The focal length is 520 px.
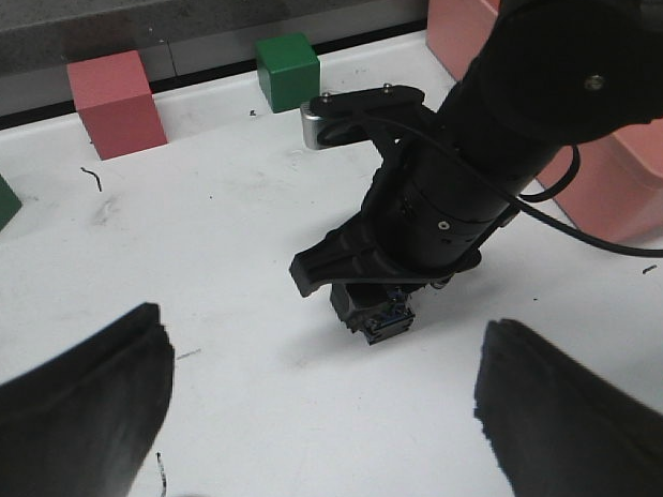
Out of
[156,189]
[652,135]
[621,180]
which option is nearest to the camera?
[621,180]

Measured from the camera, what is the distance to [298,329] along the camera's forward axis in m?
0.385

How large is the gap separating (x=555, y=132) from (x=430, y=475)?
231mm

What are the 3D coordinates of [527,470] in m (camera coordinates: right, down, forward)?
(0.033, 0.038, 0.092)

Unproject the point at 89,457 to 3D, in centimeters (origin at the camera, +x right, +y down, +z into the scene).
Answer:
(-3.6, 3.1, 8.1)

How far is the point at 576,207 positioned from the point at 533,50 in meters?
0.282

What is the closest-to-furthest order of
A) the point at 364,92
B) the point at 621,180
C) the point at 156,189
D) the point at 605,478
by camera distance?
the point at 605,478 → the point at 364,92 → the point at 621,180 → the point at 156,189

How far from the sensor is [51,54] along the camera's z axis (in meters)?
0.445

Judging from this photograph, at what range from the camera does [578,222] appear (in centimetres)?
43.1

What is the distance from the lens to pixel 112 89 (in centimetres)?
42.8

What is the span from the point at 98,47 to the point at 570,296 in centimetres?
44.3

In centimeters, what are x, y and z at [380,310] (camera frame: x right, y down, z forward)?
(3.4, 4.2, 35.9)

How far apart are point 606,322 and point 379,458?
19.8cm

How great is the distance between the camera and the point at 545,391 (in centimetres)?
8.5

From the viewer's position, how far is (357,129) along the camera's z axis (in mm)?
291

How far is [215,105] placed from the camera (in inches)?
20.06

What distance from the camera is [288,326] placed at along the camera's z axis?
38.6cm

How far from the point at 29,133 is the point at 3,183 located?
0.091 m

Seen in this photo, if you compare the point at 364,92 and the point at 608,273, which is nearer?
the point at 364,92

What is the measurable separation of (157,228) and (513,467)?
0.381 meters

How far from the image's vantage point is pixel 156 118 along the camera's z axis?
1.482 ft

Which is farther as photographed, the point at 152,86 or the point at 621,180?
the point at 152,86

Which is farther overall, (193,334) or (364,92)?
(193,334)
